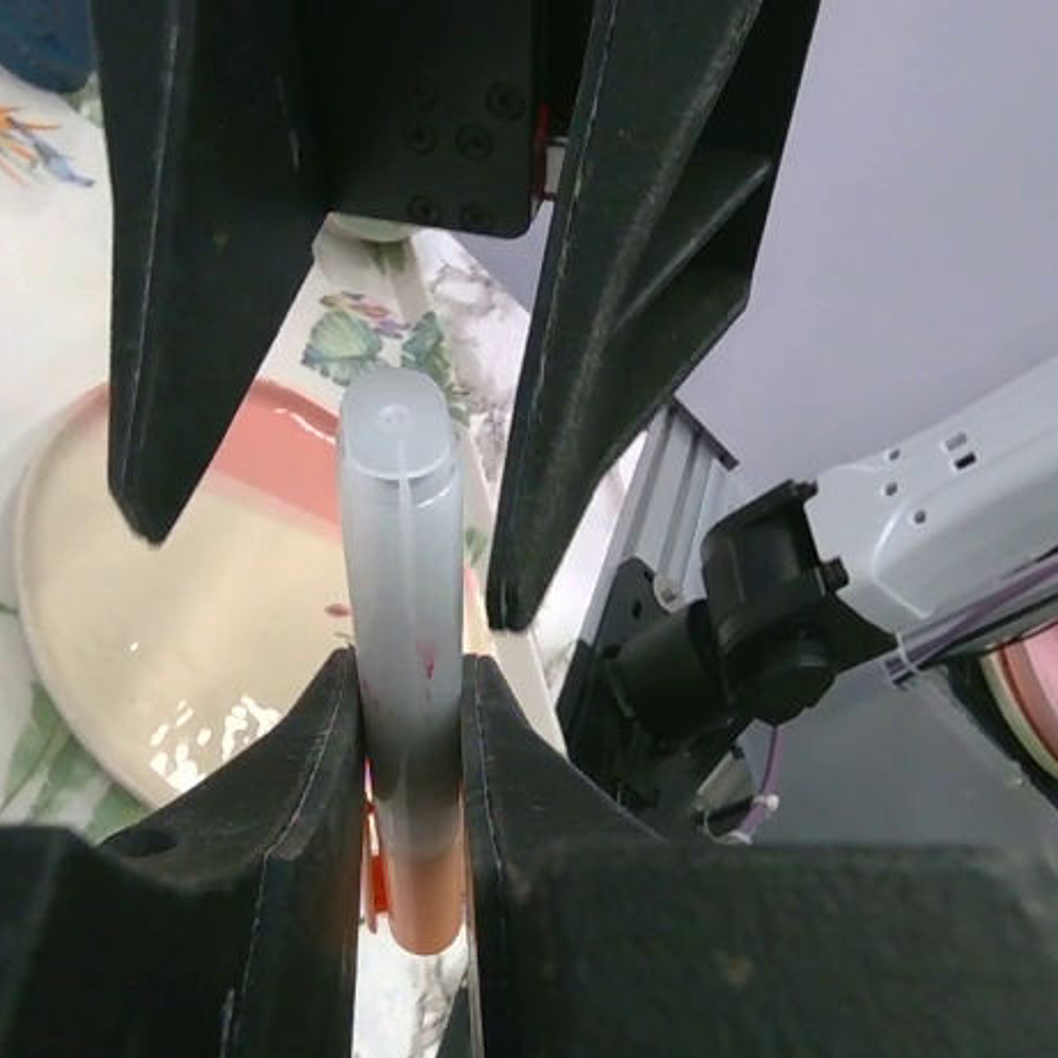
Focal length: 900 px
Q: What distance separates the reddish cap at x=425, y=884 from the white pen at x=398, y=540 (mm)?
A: 77 mm.
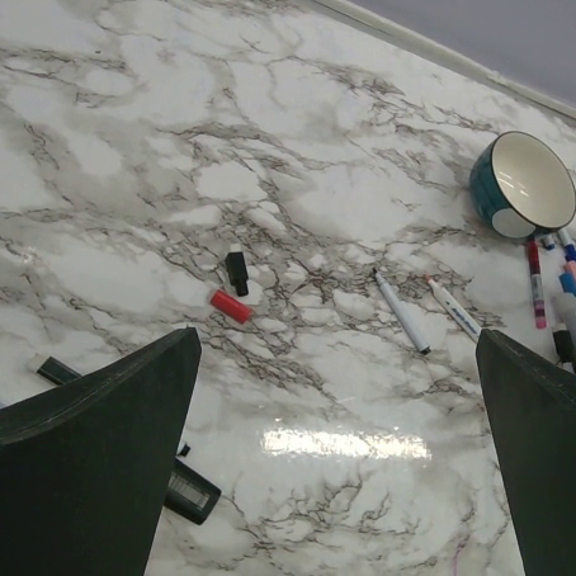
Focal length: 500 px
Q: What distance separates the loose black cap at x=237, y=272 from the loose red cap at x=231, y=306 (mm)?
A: 27 mm.
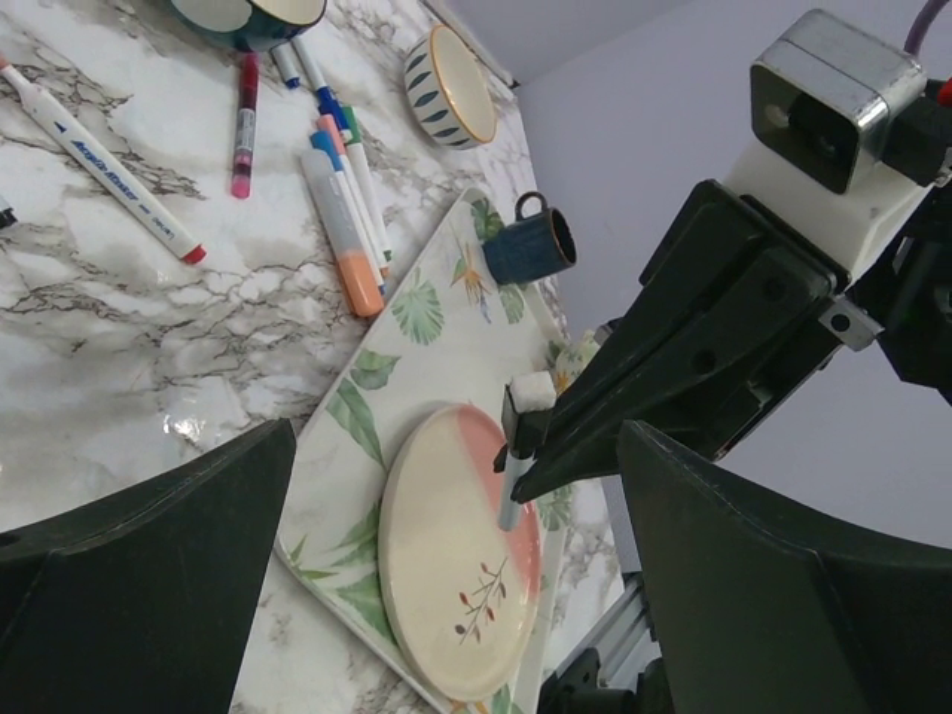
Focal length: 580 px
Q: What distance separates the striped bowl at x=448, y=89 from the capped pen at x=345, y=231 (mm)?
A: 198 mm.
